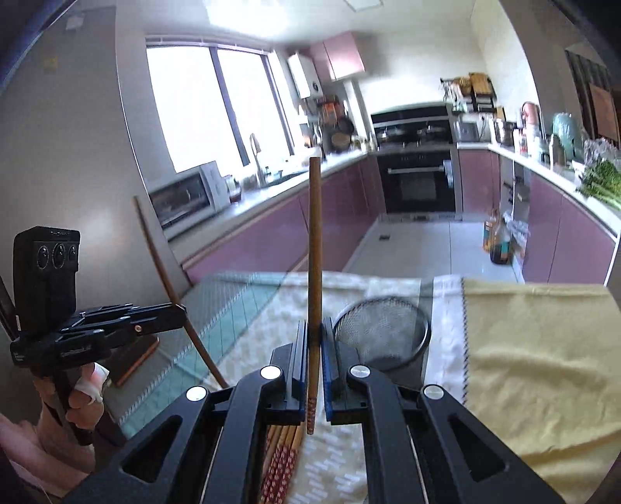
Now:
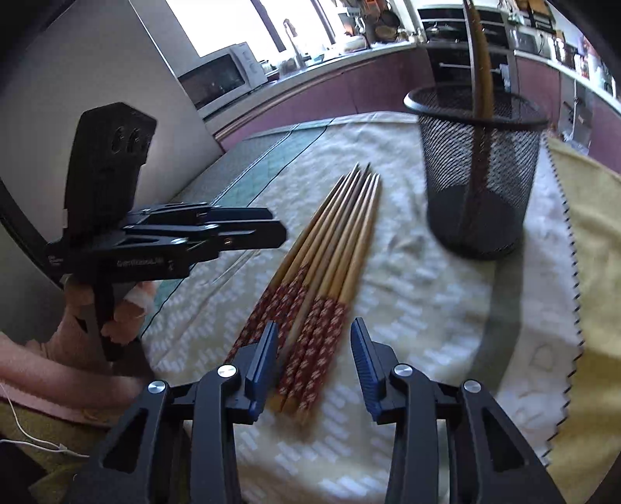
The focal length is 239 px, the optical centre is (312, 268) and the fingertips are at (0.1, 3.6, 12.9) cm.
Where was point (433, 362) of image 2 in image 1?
[349, 480]
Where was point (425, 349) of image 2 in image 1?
[345, 474]
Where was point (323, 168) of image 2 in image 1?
[277, 335]
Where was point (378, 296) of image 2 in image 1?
[316, 444]
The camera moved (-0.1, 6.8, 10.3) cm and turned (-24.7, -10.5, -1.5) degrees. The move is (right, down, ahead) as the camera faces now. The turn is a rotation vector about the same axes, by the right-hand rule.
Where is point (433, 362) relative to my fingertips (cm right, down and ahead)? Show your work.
In image 1: (349, 480)
Lens distortion: too large to triangulate
Depth: about 11.1 cm
Right of the camera: about 6.6 cm
Down from the camera: about 5.2 cm
Offset = (right, down, depth) - fingertips = (6.6, 5.2, 11.1) - (0.1, 3.6, 12.9) = (6.5, 1.6, -1.8) cm
Would the fingertips close on that exact spot? no
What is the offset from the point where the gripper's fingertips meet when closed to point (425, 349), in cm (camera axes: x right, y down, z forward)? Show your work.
In image 1: (345, 474)
Lens distortion: too large to triangulate
Depth: about 11.8 cm
Right of the camera: about 6.4 cm
Down from the camera: about 4.6 cm
Offset = (right, down, depth) - fingertips = (6.4, 4.6, 11.8) - (0.1, 3.6, 12.9) = (6.3, 1.0, -1.1) cm
Would the fingertips close on that exact spot? no
